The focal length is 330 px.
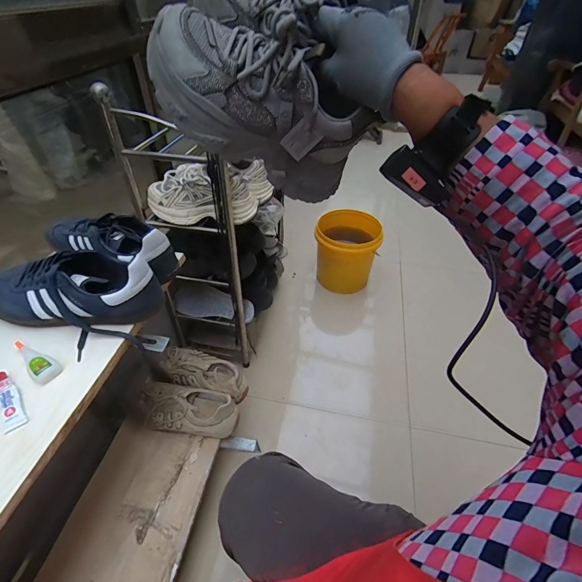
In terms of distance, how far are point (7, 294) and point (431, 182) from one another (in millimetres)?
594

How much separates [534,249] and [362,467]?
78.4 centimetres

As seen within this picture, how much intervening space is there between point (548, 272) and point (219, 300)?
84.0cm

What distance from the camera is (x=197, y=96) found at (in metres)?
0.344

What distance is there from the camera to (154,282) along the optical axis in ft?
1.691

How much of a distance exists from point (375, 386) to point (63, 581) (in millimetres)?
846

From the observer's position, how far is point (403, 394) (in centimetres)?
102.4

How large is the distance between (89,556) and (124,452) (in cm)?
18.2

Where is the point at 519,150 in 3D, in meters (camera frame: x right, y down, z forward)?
(0.202, -0.124, 0.293)

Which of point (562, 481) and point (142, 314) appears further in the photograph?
point (142, 314)

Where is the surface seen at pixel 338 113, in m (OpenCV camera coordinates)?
(0.054, -0.202, 0.377)

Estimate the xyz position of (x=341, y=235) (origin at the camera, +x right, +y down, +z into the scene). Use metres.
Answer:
(0.214, -0.233, 1.391)

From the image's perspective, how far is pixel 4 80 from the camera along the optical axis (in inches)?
67.73

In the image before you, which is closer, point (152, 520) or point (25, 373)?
point (25, 373)

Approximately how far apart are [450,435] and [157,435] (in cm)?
78.0

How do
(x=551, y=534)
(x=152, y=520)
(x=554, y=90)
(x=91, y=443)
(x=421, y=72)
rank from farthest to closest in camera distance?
(x=554, y=90), (x=91, y=443), (x=152, y=520), (x=421, y=72), (x=551, y=534)

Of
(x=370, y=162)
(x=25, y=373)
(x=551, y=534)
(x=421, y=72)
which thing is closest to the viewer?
(x=551, y=534)

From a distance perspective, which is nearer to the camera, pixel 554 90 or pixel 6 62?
pixel 6 62

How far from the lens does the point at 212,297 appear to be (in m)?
1.014

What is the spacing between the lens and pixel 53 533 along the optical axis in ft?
2.129

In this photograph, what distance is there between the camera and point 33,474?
14.37 inches

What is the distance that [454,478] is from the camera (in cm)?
86.9

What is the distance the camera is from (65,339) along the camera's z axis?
0.480 meters
